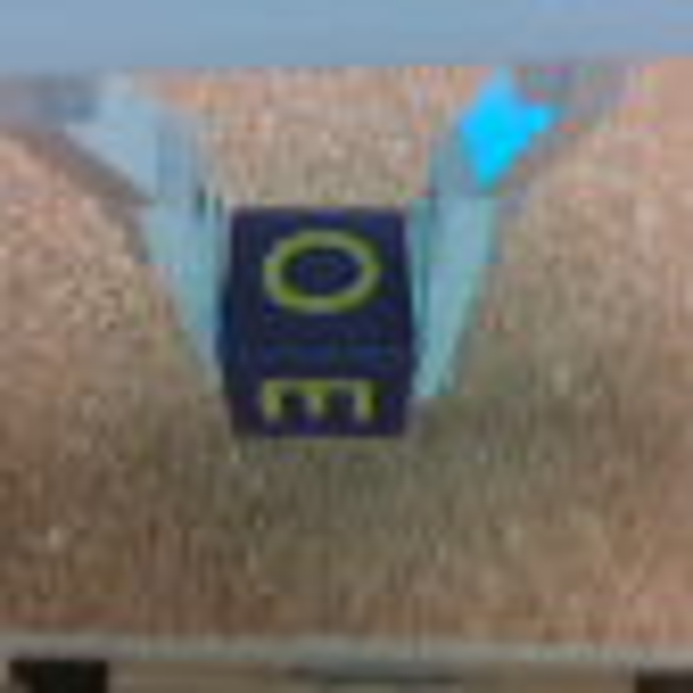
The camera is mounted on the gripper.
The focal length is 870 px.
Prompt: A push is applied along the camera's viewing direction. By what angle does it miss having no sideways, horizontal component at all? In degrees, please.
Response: about 27 deg

